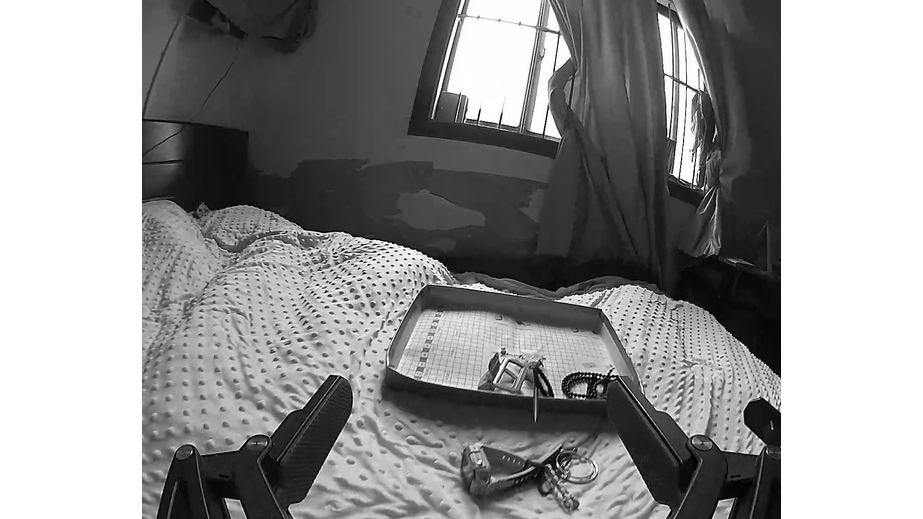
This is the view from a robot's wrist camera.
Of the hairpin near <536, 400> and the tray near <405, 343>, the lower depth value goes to the hairpin.
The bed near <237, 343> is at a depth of 0.300 metres.
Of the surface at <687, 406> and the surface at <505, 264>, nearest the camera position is the surface at <687, 406>.
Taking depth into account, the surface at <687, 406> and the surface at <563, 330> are 0.263 metres apart.
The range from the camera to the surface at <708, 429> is 0.265 metres.
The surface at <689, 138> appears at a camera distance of 1.206 metres.
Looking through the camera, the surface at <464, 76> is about 1.276 metres away.
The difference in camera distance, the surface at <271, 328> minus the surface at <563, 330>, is -0.142 metres.
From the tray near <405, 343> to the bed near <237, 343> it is 0.248 metres.
